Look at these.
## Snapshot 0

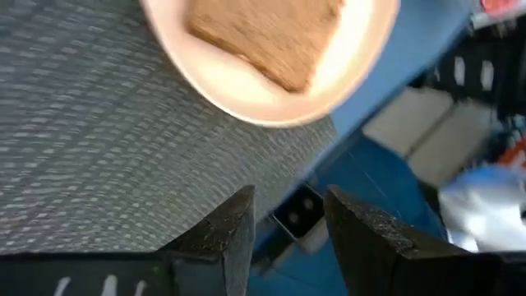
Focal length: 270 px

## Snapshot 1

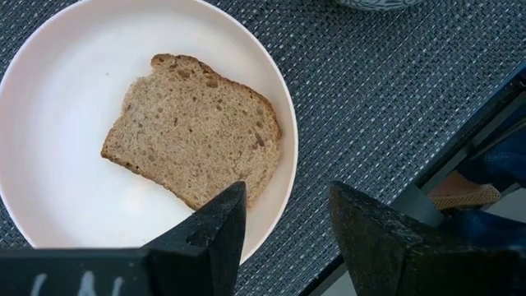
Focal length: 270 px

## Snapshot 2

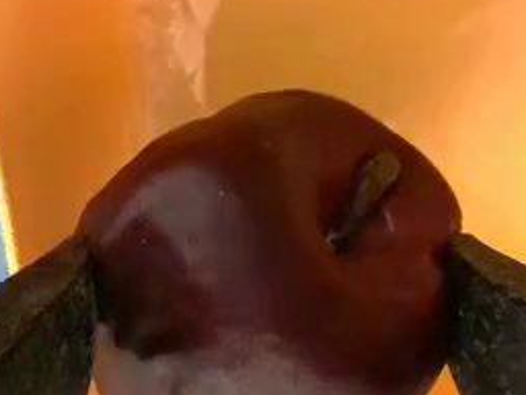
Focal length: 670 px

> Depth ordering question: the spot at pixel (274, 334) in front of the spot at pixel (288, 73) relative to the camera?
yes
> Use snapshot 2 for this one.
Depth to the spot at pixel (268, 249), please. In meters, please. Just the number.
0.089
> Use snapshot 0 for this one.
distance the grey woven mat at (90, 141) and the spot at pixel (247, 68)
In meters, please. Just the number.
0.099
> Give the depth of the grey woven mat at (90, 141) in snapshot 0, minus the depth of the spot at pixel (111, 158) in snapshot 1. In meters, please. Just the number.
-0.033
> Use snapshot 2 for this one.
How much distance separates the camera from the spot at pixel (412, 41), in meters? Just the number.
0.147
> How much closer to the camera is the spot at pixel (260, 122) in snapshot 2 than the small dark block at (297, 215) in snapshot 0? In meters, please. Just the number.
0.155
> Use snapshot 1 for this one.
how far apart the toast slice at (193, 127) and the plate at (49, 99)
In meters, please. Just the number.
0.093
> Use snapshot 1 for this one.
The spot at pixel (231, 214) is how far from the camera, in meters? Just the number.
0.080
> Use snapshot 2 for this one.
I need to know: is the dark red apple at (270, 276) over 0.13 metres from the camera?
no
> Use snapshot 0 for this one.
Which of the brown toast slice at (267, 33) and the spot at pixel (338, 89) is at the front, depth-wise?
brown toast slice at (267, 33)
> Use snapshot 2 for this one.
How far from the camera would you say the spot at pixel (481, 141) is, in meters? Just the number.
0.160
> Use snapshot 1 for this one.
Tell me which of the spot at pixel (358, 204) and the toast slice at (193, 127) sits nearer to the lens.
spot at pixel (358, 204)
